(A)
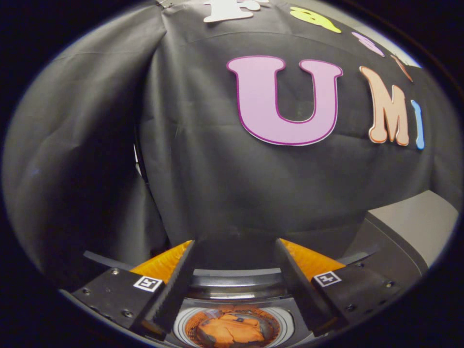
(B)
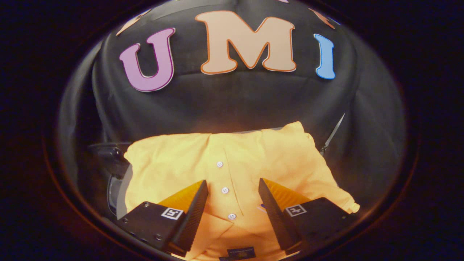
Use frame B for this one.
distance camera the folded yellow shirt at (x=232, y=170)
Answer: I'd say 148 millimeters.
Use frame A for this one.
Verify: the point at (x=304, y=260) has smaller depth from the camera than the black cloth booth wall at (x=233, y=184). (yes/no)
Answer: yes
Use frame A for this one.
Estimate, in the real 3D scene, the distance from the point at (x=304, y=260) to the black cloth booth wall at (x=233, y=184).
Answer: Around 239 millimeters.
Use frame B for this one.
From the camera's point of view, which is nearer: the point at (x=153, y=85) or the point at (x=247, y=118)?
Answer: The point at (x=153, y=85) is closer to the camera.
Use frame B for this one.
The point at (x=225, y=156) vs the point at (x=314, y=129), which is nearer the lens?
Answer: It looks like the point at (x=225, y=156) is nearer.
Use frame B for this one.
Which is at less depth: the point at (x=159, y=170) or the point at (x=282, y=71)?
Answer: The point at (x=159, y=170) is closer to the camera.
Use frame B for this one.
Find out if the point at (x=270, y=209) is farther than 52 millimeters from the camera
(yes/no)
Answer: yes
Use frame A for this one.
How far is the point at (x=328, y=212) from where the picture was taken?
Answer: The point at (x=328, y=212) sits about 330 millimeters away.
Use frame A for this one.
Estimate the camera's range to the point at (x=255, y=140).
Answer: Roughly 290 millimeters from the viewpoint.
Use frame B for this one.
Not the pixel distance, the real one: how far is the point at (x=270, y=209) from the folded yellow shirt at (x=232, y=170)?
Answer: It comes to 78 millimeters.
